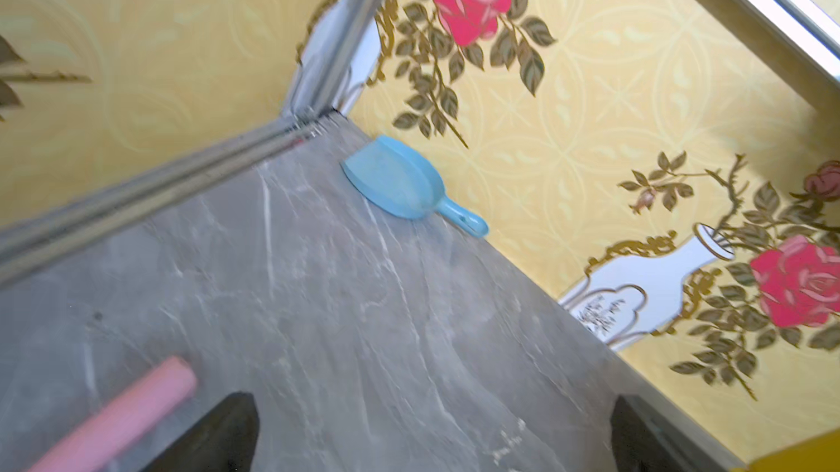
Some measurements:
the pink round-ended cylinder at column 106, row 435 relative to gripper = Left by 16.6 cm, down by 10.0 cm, forward by 6.0 cm
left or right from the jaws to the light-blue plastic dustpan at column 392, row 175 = Left
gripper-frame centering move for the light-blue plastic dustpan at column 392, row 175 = Left by 4.5 cm, down by 10.5 cm
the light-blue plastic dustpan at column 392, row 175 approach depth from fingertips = 40.1 cm
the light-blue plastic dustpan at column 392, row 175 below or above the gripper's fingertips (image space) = Above
